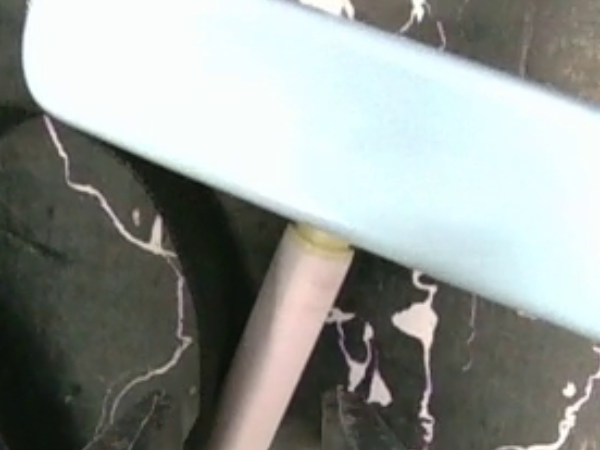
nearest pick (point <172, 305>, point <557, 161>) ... point <557, 161>
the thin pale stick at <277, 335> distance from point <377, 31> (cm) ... 5.8
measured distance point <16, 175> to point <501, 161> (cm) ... 10.4
